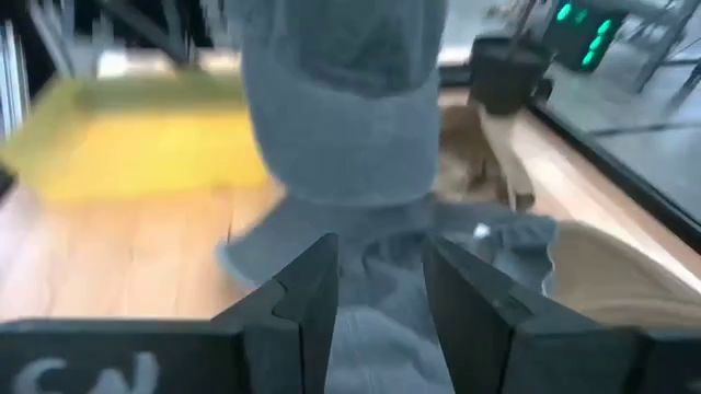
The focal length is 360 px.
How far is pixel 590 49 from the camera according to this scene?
294.3 cm

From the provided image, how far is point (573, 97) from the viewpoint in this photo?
2705mm

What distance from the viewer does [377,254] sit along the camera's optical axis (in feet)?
1.060

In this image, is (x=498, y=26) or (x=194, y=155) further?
(x=498, y=26)

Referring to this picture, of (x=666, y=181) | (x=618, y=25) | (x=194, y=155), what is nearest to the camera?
(x=194, y=155)

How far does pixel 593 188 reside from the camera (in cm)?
45.4

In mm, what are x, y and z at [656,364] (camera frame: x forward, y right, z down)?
(35, 31, 17)

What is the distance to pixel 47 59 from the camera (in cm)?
47.1

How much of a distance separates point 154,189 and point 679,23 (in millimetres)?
3890

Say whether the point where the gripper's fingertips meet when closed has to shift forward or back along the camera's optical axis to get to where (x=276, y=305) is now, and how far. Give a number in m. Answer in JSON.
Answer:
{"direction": "back", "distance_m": 0.046}

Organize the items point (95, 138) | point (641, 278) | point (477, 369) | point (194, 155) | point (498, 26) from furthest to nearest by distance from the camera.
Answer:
point (498, 26) > point (95, 138) > point (194, 155) > point (641, 278) > point (477, 369)

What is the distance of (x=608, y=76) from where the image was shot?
3.063 m

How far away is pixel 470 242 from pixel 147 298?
0.285 m

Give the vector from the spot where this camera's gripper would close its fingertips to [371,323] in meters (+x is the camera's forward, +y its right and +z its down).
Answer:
(0.118, 0.004, 0.063)

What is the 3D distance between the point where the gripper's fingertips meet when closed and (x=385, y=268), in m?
0.201

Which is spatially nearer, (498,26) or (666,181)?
(666,181)

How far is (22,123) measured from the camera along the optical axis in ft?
1.227

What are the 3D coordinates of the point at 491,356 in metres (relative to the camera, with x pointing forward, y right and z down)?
(0.067, 0.027, 0.031)

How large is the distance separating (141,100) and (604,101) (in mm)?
3197

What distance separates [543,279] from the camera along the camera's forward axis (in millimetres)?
266

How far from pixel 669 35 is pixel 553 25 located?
0.840 meters

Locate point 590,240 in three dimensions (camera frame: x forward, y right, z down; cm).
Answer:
(31.3, 21.5, 4.0)

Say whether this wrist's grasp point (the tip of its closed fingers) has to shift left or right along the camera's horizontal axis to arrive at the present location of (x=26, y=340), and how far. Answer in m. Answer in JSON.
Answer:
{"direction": "left", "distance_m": 0.042}

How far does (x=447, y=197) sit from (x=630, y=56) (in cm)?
423.2

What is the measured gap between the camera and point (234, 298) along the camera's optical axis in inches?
12.45

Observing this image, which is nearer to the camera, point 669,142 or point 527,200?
point 527,200

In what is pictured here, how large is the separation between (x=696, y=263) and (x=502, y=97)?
0.310 meters
